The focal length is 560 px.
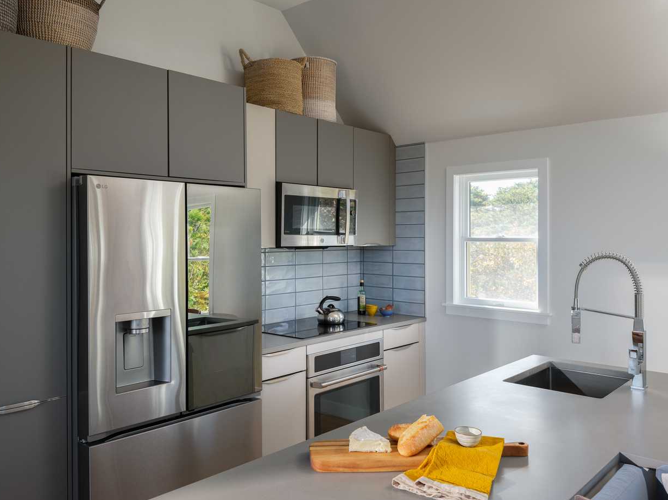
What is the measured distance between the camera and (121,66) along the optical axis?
2.27 meters

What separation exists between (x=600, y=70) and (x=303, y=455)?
8.69ft

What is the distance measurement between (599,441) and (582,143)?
223cm

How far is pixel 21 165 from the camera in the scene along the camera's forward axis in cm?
197

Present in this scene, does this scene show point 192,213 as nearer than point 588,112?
Yes

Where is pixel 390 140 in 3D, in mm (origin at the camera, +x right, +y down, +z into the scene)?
(416, -814, 4164)

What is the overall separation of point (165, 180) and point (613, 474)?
1.96 metres

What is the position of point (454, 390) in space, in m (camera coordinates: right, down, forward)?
(0.46, 0.54, 2.14)

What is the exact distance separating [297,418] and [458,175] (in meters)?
1.98

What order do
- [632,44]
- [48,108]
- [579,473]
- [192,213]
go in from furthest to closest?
[632,44] > [192,213] > [48,108] > [579,473]

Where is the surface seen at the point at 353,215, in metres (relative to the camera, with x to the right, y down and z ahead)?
(0.13, -0.23, 3.72)

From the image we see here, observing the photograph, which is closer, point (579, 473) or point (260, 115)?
point (579, 473)

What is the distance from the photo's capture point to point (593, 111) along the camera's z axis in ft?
10.7

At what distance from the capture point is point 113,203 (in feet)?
6.91

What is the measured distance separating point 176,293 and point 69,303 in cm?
41

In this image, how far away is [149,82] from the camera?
2.37 metres

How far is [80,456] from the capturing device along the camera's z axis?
2.11 metres

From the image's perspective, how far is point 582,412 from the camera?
1889 mm

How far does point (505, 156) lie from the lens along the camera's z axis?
3684mm

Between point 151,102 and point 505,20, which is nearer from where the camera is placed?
point 151,102

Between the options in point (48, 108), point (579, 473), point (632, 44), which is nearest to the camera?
point (579, 473)

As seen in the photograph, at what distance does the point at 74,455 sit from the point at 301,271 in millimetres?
2077

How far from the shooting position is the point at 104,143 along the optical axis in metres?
2.20
